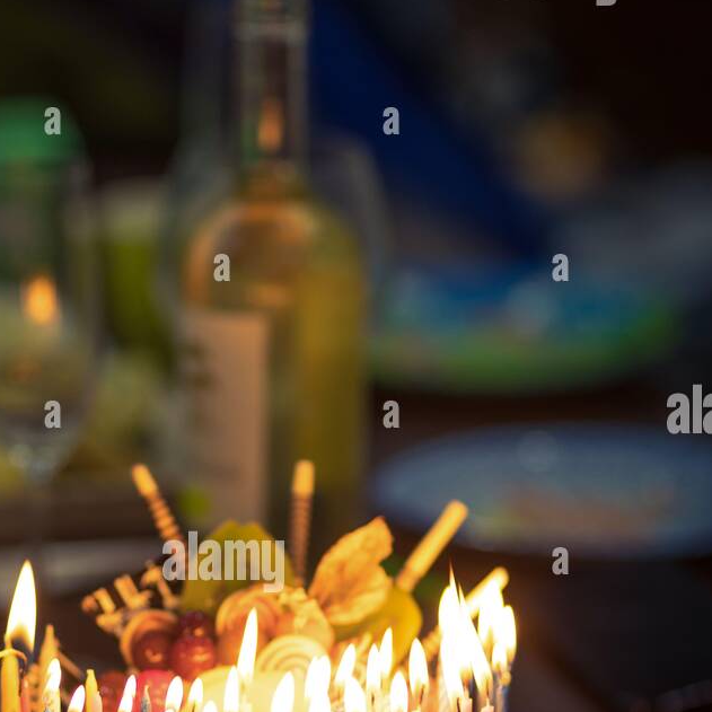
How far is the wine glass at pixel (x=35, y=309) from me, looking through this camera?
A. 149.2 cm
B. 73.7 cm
A
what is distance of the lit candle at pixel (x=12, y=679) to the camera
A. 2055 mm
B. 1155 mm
B
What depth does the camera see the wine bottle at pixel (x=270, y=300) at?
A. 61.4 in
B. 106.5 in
A
